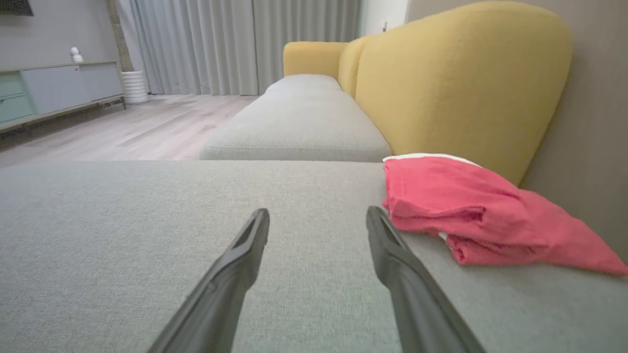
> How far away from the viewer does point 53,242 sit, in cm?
24.5
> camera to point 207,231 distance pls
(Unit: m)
0.263
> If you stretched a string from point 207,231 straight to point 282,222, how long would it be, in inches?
3.2
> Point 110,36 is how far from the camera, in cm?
277.6
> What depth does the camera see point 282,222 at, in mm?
278
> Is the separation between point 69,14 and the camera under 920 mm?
no
